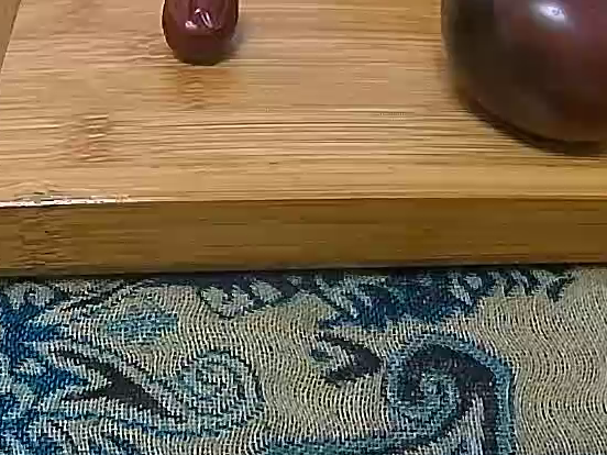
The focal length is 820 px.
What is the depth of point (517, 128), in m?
0.210
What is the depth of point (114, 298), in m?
0.180
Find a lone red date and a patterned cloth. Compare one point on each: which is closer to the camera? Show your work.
Lone red date: pixel (201, 14), depth ≈ 22.0 cm
Patterned cloth: pixel (152, 386), depth ≈ 16.6 cm
Compare the depths: 16.6 < 22.0
Closer to the camera: patterned cloth
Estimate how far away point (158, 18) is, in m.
0.248
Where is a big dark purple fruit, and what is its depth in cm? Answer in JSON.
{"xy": [561, 36], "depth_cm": 17.7}
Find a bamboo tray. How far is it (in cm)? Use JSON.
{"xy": [306, 232], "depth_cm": 17.2}
